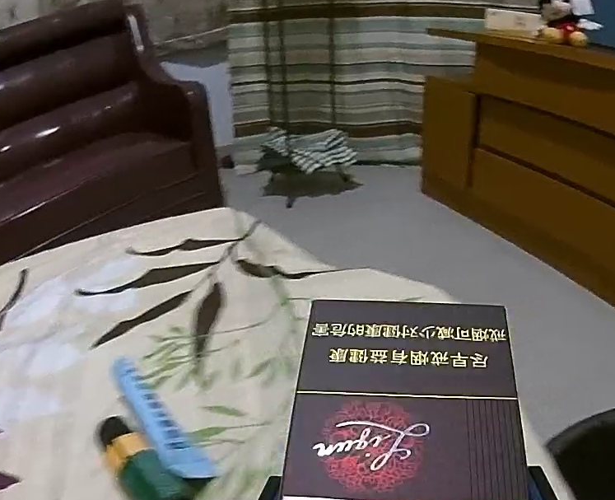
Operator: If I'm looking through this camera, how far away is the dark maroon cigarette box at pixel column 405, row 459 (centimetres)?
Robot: 10.1
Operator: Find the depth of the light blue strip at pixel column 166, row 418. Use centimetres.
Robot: 22.4
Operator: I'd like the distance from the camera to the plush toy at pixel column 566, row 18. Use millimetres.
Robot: 1324
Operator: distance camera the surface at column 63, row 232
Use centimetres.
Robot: 158.4
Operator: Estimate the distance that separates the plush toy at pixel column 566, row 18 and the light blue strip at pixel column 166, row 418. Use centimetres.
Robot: 161.1
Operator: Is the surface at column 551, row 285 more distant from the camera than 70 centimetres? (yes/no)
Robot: Yes
